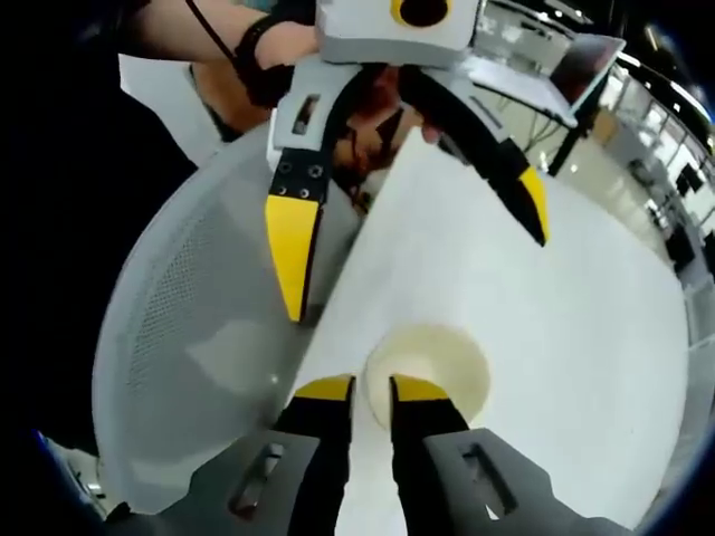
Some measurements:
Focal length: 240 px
**Question:** What's the distance from my viewpoint to the surface at x=279, y=142, in centimetres?
**Answer:** about 8.8 cm

**Question:** Please determine how far apart the surface at x=337, y=343 and the surface at x=279, y=142 are. (in centimetres)
**Answer:** about 20.4 cm

**Question:** The surface at x=226, y=379 is how far from the camera, in centimetres?
**Answer:** about 19.1 cm

**Question:** distance camera the surface at x=241, y=285
(in centimetres)
**Answer:** about 20.1 cm

**Question:** How far off is the surface at x=264, y=221 from the surface at x=241, y=285, in centimetres?
**Answer:** about 6.4 cm

**Question:** Roughly how far is the surface at x=226, y=379 from the surface at x=232, y=236 in the actual scene, in centimetres?
**Answer:** about 14.3 cm

**Question:** Of the surface at x=232, y=236 and the surface at x=337, y=343, which is a longer way from the camera?
**Answer:** the surface at x=337, y=343

